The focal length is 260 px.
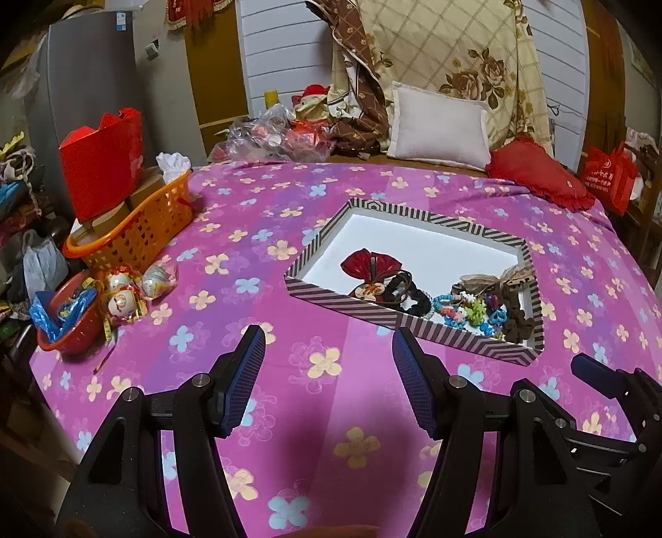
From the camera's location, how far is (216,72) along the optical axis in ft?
2.999

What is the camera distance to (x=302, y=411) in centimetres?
22.2

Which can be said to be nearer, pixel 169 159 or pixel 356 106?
pixel 169 159

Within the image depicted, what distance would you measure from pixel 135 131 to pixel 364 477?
0.625 metres

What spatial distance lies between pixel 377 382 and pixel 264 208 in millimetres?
428

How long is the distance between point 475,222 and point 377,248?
0.237m

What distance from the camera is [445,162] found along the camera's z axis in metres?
0.788

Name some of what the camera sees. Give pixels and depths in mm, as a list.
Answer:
- pink floral cloth [257,248]: 399 mm

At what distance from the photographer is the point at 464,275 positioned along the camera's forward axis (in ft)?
1.115

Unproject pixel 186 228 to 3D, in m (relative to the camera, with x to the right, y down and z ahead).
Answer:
(-0.319, -0.097, 0.509)

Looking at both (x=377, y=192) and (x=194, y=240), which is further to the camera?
(x=377, y=192)

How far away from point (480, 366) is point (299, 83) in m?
1.239

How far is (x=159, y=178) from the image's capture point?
41.1cm

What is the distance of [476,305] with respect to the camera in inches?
10.47

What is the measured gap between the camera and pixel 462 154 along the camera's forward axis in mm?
760

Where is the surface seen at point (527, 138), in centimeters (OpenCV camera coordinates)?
(81.8, -54.2, 69.7)

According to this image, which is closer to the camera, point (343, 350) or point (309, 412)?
point (309, 412)

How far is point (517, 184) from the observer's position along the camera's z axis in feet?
1.921
